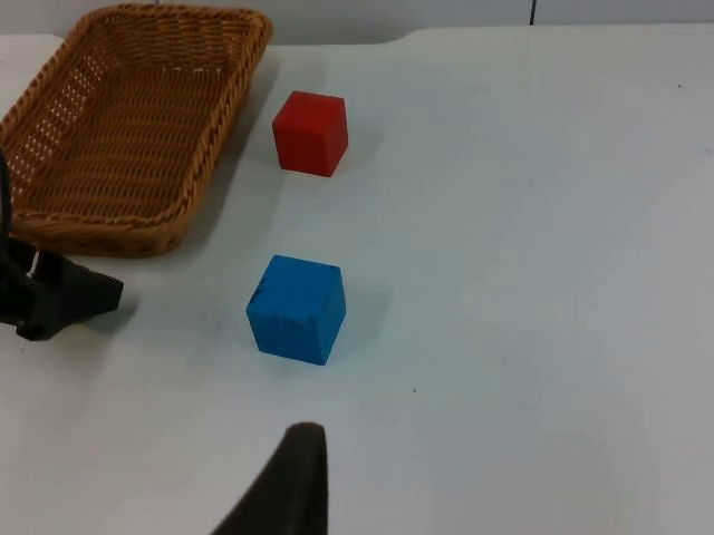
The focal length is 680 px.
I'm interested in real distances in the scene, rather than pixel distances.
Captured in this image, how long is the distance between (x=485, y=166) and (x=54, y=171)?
0.370 meters

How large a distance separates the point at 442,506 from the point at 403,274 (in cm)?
17.7

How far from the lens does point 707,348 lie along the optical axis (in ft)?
1.457

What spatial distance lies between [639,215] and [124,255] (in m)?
0.398

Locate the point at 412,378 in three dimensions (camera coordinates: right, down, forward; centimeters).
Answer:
(3.7, 6.0, 44.7)

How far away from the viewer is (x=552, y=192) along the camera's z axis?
54.8cm

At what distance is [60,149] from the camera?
23.81 inches

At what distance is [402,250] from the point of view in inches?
20.53

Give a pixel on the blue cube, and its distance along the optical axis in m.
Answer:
(296, 309), 0.428 m

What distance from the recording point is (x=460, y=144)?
59.6 centimetres

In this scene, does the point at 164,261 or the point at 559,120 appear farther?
the point at 559,120

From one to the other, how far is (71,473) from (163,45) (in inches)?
17.06

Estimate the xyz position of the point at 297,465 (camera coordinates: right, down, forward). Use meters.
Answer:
(-0.008, 0.026, 0.099)

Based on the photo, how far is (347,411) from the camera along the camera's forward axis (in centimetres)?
43.5

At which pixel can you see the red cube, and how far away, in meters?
(310,133), 0.550 meters

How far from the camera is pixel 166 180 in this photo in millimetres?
576

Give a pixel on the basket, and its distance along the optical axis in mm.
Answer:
[224,134], 549 mm

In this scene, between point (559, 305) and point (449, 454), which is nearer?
point (449, 454)

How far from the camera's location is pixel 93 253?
0.531 m

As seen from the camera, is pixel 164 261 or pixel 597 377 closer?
pixel 597 377
